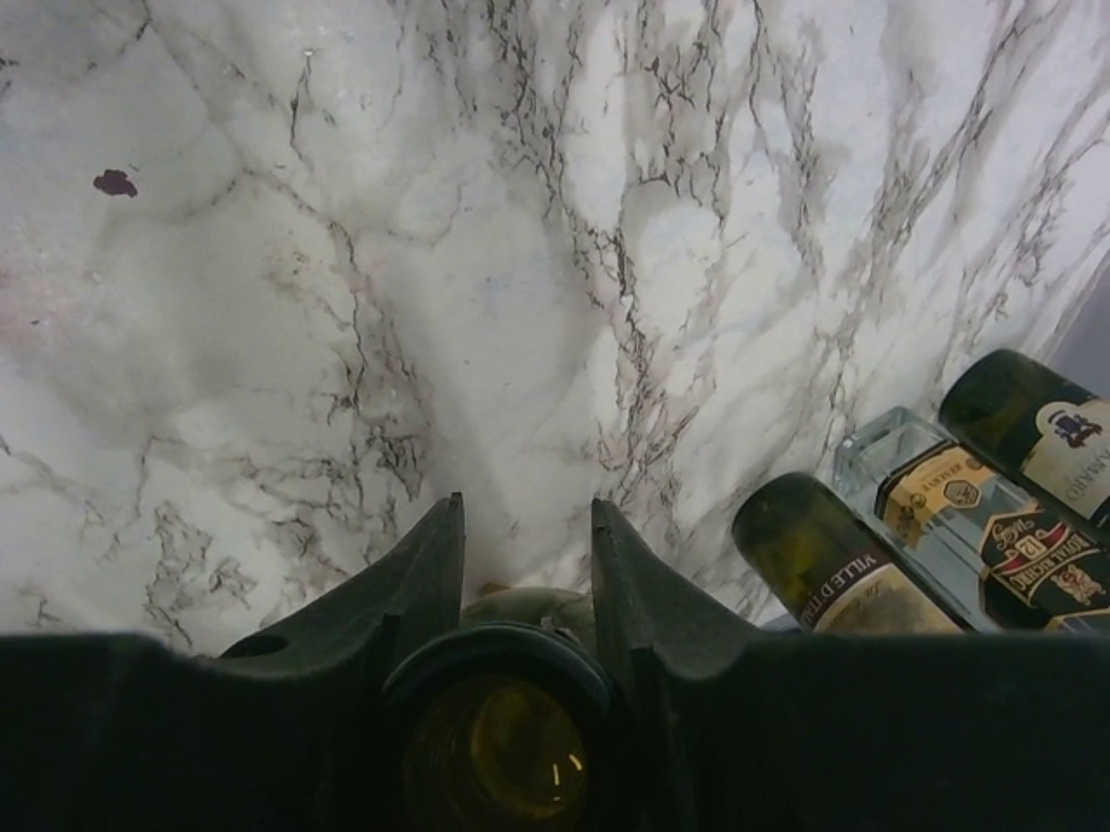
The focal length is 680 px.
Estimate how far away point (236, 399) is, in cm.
24.0
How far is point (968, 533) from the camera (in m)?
0.393
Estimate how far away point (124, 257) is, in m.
0.195
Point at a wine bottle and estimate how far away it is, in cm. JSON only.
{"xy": [829, 571], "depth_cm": 39.8}
